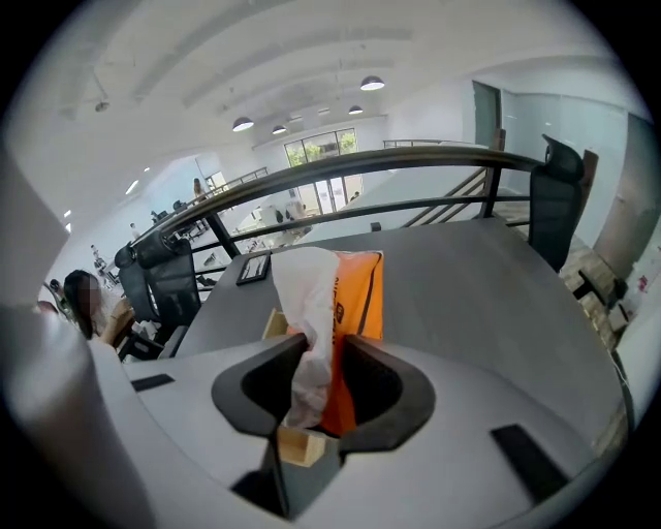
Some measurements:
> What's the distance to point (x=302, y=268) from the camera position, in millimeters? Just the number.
109
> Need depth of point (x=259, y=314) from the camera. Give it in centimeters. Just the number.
38.5
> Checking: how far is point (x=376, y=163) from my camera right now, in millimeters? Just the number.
501
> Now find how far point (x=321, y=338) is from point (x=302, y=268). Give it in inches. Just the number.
2.0
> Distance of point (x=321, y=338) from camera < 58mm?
no
